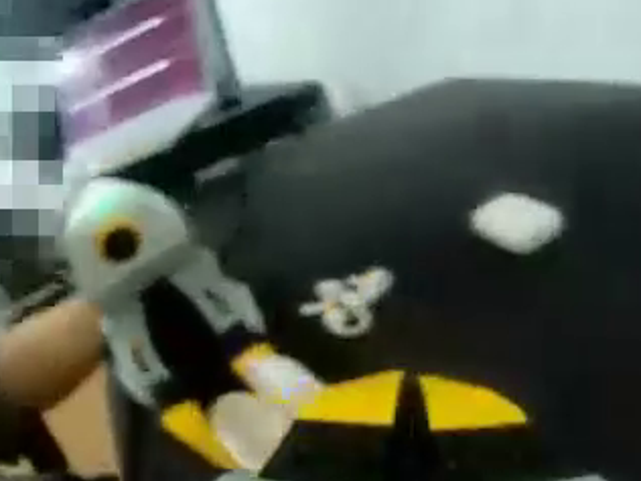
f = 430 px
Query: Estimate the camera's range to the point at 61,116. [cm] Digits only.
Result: 75.9
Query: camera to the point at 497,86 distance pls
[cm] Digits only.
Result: 65.9
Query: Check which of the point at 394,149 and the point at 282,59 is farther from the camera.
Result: point at 282,59
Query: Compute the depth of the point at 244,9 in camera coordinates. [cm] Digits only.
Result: 167.2
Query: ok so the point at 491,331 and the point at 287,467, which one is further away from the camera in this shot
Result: point at 491,331
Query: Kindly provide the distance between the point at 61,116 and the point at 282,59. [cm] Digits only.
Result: 99.0
